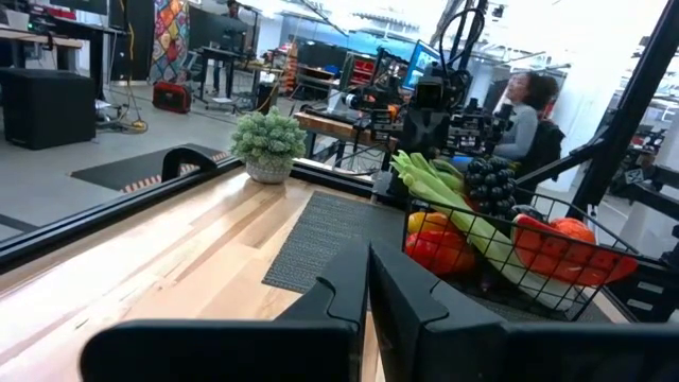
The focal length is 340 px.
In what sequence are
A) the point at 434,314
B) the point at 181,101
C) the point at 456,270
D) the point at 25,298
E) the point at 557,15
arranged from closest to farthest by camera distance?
the point at 434,314 → the point at 25,298 → the point at 456,270 → the point at 557,15 → the point at 181,101

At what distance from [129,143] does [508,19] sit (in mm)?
4663

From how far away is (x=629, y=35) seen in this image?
378.3cm

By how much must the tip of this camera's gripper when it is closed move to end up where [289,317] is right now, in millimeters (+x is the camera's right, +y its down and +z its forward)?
(-19, 2, -50)

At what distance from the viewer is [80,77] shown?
3009 mm

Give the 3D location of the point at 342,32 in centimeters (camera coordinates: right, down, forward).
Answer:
(0.8, -229.4, 486.4)

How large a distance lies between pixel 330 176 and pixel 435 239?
36.7 cm

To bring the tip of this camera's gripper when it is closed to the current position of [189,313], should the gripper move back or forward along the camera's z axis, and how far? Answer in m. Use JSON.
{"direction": "forward", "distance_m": 0.223}

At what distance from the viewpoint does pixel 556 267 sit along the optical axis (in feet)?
1.481

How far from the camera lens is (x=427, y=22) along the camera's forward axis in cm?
469.5

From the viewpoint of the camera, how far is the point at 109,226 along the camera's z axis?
441 millimetres

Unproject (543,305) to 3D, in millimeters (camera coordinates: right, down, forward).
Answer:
(289, 159, 486)

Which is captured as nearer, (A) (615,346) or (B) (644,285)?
(A) (615,346)

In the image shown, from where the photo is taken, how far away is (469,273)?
19.96 inches

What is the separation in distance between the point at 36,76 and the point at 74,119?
0.462m

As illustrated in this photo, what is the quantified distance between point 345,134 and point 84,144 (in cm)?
273.7

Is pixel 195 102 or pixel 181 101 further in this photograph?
pixel 195 102

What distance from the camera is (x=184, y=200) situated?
55.7 centimetres

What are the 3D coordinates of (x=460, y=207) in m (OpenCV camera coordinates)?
(0.158, 0.018, 0.454)

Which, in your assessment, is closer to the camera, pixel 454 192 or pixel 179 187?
pixel 454 192

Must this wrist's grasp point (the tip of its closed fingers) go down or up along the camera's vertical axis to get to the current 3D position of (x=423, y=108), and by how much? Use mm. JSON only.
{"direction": "up", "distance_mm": 165}

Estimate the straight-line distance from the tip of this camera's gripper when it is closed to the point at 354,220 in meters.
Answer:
0.525

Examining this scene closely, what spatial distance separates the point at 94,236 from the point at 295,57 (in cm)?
512.4

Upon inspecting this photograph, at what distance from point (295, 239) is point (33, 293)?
0.299 m

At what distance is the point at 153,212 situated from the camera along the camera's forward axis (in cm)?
49.8

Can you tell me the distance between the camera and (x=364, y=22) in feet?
15.858

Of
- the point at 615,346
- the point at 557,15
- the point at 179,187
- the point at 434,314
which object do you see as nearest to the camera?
the point at 615,346
